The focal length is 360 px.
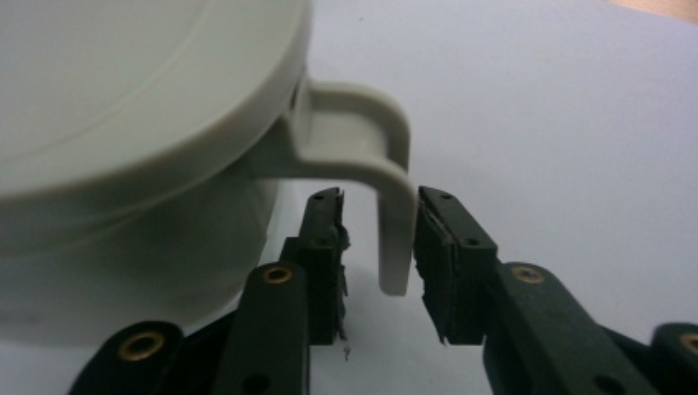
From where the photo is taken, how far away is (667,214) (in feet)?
0.538

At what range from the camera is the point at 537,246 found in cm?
15.5

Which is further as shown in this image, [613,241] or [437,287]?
[613,241]

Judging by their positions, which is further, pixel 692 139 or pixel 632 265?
pixel 692 139

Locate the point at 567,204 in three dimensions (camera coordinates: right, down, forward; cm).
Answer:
(10.3, 0.4, 16.8)

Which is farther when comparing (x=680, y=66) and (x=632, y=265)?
(x=680, y=66)

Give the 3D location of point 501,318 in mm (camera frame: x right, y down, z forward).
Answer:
(27, 22, 63)

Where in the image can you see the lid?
[124, 84]

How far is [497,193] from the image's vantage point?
0.172m

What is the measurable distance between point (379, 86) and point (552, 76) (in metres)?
0.110

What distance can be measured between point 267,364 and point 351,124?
0.053 metres

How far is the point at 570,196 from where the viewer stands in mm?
170

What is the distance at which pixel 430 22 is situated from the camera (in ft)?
0.864

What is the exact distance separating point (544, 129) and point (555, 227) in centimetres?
6.5

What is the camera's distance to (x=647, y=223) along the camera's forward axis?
16.2 centimetres

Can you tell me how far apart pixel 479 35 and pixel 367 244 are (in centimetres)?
18.6

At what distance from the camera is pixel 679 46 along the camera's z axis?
0.243 m

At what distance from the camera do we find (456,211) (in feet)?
0.291
